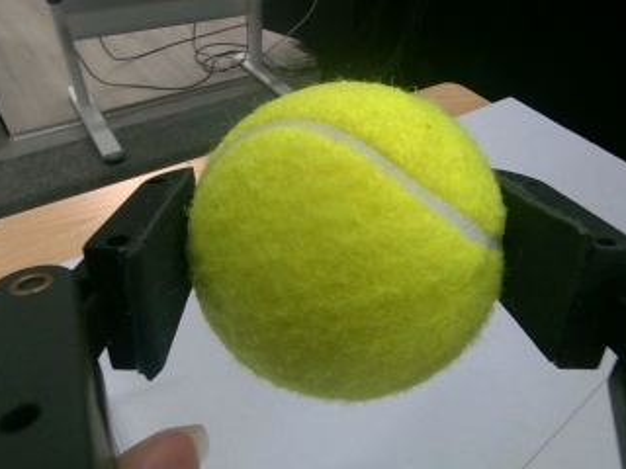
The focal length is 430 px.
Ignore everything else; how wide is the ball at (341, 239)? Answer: 6.7 centimeters
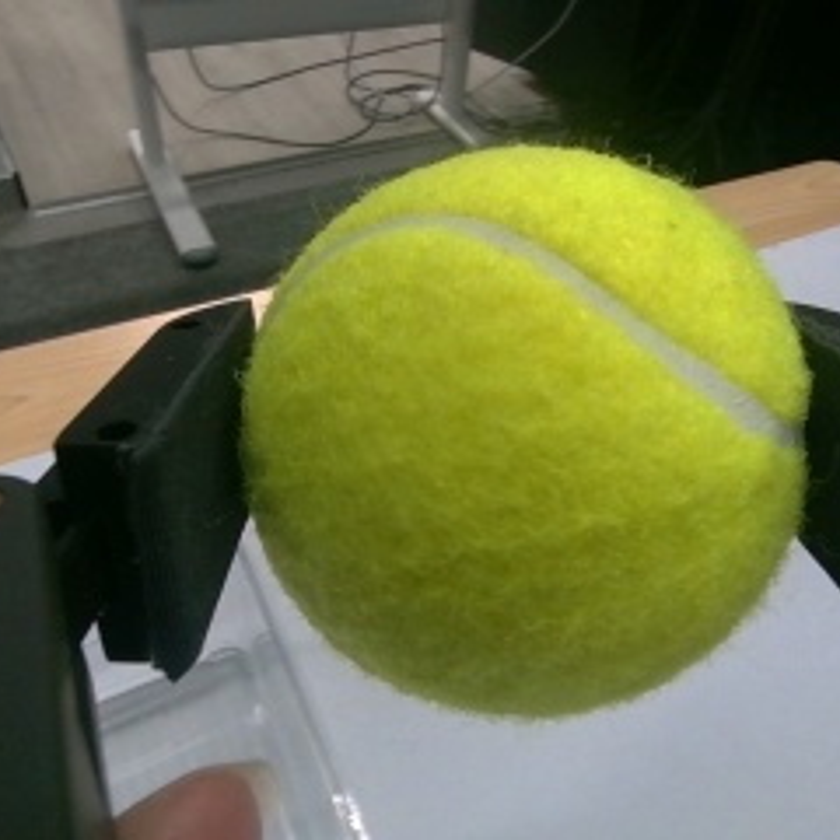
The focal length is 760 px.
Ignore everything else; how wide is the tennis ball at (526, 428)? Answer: 6.7 centimeters
